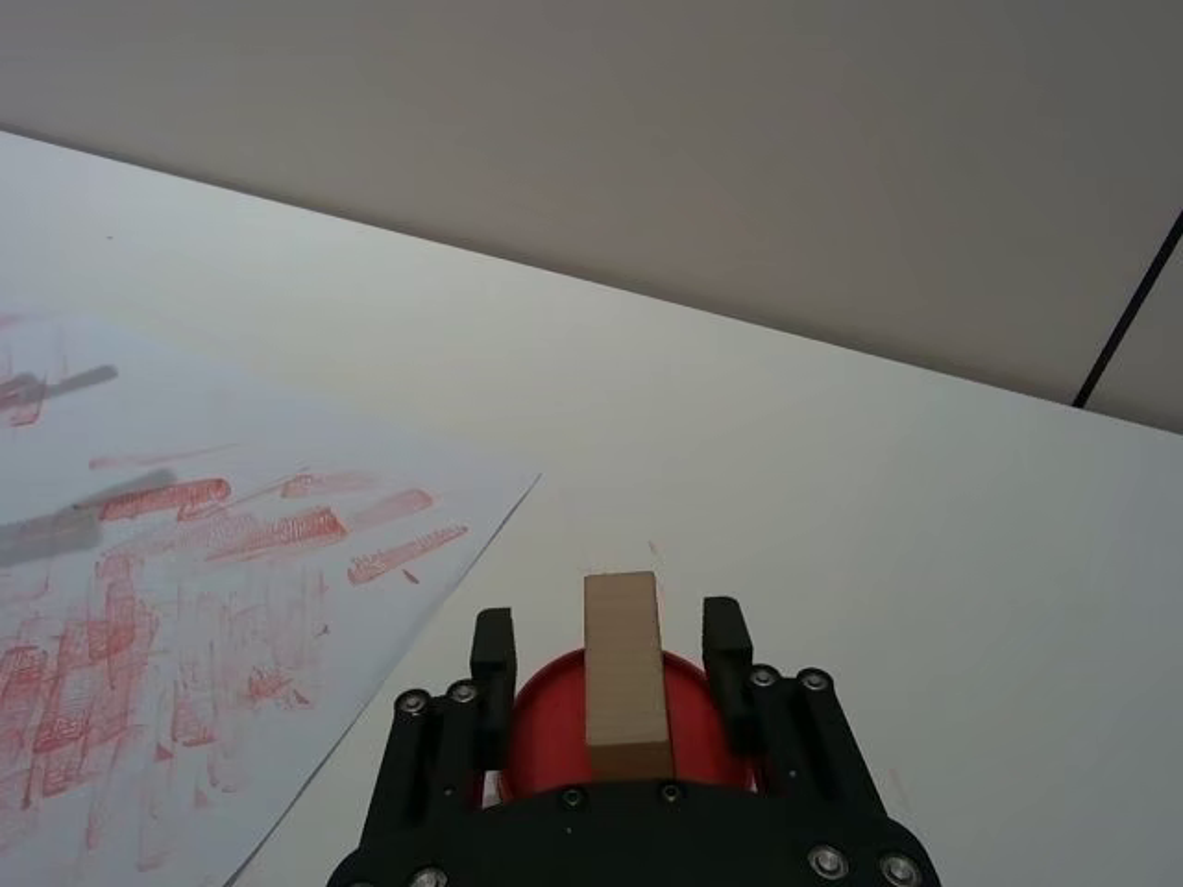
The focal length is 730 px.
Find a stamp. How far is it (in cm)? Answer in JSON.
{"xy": [623, 679], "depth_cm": 14.8}
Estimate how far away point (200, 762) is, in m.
0.191
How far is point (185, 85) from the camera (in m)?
0.451
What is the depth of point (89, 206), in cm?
45.0
